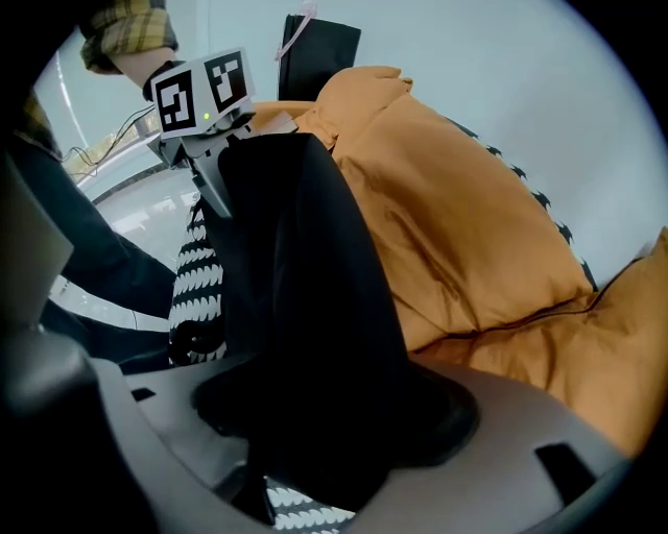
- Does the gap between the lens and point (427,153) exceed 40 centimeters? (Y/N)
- N
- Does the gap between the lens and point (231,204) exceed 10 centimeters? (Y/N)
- Y
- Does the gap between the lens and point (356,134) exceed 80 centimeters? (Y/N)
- N
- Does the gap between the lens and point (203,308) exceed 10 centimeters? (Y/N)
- Y
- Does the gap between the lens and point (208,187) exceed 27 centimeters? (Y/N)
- N
